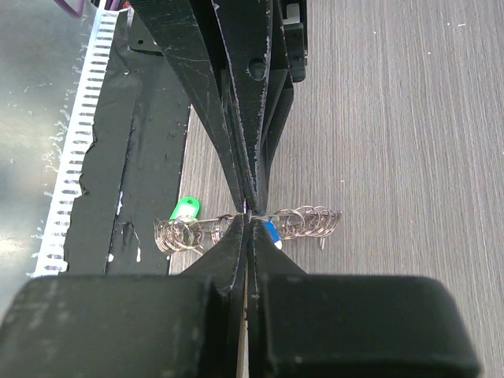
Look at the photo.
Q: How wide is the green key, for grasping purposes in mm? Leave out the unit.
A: 25
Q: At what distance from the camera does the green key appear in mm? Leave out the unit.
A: 313
